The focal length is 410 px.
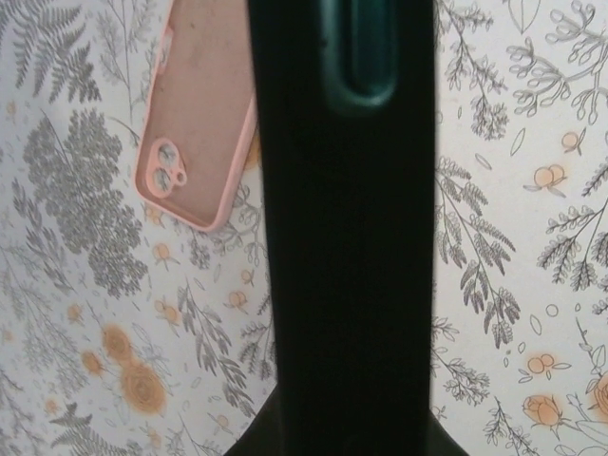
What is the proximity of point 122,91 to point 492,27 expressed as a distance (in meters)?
0.24

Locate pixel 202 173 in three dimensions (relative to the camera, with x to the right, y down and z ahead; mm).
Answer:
(-66, -36, 276)

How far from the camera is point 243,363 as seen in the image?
293mm

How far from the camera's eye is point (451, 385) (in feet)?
0.76

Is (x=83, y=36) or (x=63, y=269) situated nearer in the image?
(x=83, y=36)

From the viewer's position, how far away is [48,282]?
368mm

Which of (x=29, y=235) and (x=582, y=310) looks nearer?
(x=582, y=310)

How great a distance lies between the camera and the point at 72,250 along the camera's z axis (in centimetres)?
34.8

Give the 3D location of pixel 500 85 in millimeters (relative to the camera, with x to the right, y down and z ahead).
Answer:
(97, -71, 195)

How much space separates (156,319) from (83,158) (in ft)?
0.44

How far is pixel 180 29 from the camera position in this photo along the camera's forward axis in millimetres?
266

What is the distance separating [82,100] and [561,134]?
31.8 cm

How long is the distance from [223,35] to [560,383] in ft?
0.90

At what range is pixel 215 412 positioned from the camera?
31.3 cm

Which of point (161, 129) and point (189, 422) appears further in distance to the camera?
point (189, 422)

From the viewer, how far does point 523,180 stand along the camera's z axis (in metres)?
0.20

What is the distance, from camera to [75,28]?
1.002 ft

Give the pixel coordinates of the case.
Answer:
[195, 115]
